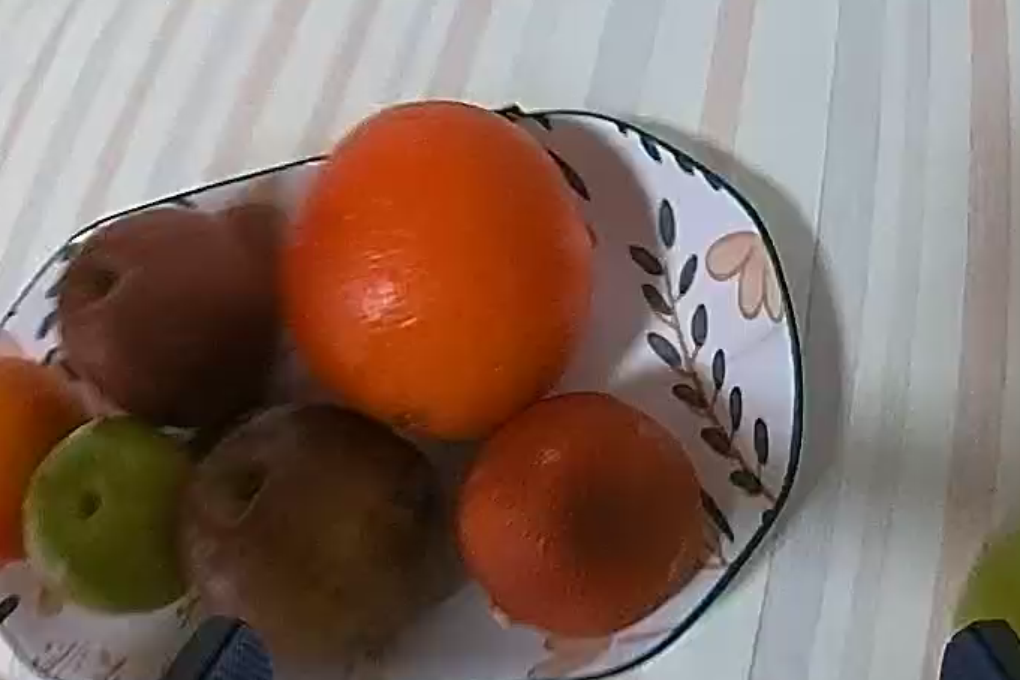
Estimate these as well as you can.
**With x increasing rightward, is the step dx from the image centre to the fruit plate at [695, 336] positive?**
yes

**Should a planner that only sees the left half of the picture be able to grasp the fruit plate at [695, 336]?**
no

